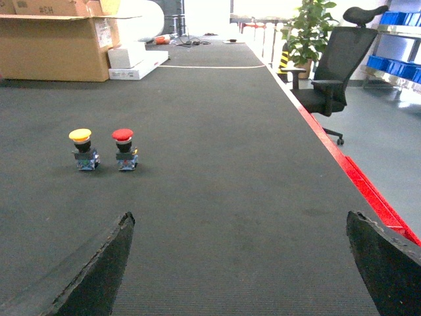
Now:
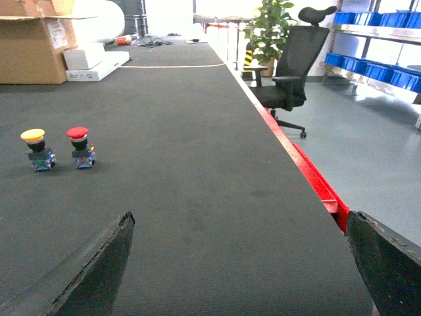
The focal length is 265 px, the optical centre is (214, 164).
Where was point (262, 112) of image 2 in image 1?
[308, 120]
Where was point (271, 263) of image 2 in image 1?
[332, 298]
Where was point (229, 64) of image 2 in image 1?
[267, 66]
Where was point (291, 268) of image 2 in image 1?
[356, 307]
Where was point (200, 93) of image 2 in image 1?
[241, 96]
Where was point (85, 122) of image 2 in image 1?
[128, 122]
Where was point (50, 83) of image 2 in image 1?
[93, 81]
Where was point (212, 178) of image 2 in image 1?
[259, 191]
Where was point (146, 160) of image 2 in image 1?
[189, 166]
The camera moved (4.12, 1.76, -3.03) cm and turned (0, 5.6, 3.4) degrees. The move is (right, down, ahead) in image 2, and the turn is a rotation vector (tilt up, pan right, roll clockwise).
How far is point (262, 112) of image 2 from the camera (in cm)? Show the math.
In image 1: (308, 120)
Lens distortion: small
Corrected for the turn = (308, 120) rotated by (0, -5.6, -3.4) degrees = (277, 117)
Disparity in x = 277 − 262 = 15 px
Pixels from centre = 277 − 214 = 63 px
Depth = (focal length × move right − pixels from centre × move ahead) / disparity = (265 × 4.12 − 63 × (-3.03)) / 15 = (1091.8 − (-190.89)) / 15 = 1282.69 / 15 = 85.5 cm
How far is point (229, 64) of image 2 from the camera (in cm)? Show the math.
In image 1: (267, 66)
Lens distortion: small
Corrected for the turn = (267, 66) rotated by (0, -5.6, -3.4) degrees = (235, 65)
Disparity in x = 235 − 229 = 6 px, too small to triangulate
Depth ≈ 148.8 cm
